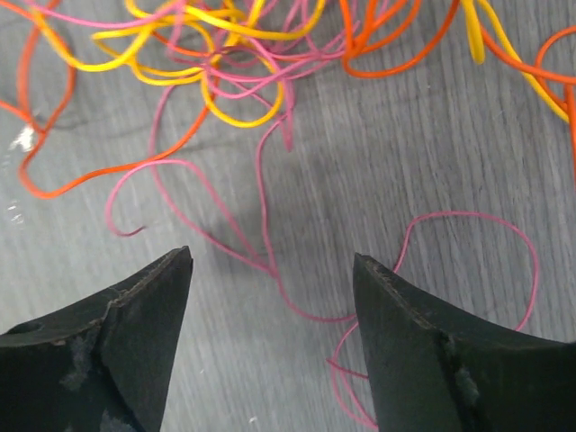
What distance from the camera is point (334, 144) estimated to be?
6.05 inches

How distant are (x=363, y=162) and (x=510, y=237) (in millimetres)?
63

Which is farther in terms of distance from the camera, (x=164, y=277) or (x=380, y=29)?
(x=380, y=29)

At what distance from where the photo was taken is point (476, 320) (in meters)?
0.086

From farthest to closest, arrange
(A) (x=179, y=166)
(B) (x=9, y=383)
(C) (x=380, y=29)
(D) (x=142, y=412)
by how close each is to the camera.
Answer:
(A) (x=179, y=166)
(C) (x=380, y=29)
(D) (x=142, y=412)
(B) (x=9, y=383)

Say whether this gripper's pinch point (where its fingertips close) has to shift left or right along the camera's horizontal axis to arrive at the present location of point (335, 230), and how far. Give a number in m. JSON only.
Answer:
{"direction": "right", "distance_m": 0.026}

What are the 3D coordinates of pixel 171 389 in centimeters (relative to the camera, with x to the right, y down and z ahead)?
(-5.7, 8.4, 18.6)

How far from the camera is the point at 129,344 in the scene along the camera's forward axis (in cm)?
8.9

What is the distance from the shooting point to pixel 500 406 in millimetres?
58

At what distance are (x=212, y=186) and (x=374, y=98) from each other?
7.4 cm

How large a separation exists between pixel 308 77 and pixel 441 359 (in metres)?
0.114

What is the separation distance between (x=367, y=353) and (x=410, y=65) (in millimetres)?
103

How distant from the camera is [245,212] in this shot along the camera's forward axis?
16.4cm

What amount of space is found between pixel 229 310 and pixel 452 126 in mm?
119

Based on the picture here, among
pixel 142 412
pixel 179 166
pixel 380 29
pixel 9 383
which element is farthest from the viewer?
pixel 179 166

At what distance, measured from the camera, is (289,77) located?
0.151 metres

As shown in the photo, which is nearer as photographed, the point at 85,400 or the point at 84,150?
the point at 85,400

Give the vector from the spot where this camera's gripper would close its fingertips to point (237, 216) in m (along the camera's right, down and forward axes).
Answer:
(-0.015, -0.017, 0.016)

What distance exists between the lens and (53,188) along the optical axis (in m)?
0.175

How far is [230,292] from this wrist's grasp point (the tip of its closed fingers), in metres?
0.033

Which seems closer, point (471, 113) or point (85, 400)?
point (85, 400)

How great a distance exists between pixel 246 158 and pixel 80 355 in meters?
0.106

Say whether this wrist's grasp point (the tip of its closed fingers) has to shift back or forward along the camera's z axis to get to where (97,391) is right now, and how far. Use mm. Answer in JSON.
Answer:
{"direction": "back", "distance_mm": 76}

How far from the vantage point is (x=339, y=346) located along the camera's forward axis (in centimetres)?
16.9

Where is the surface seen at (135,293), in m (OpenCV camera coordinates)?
(-0.039, 0.020, 0.097)

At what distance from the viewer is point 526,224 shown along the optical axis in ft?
0.489

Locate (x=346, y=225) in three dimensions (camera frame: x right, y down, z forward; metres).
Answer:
(0.023, 0.004, 0.159)
